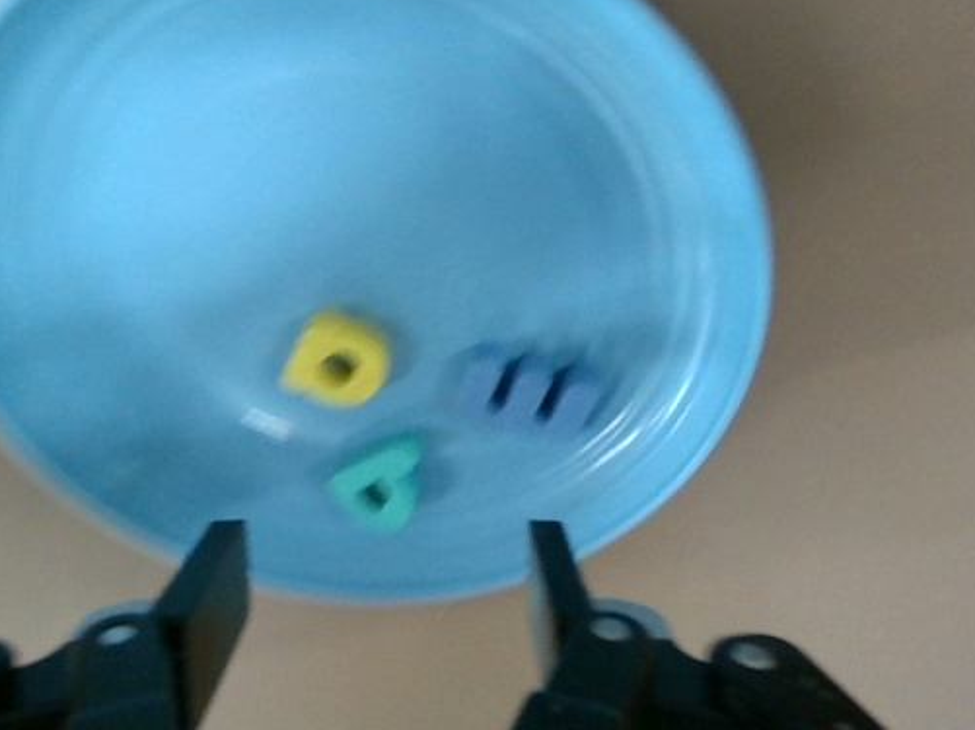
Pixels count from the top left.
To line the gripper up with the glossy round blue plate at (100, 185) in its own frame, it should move 7.0 cm left and 8.1 cm up.
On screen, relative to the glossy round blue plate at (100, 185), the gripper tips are lower.
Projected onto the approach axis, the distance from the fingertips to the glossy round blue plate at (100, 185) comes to 2.4 cm.
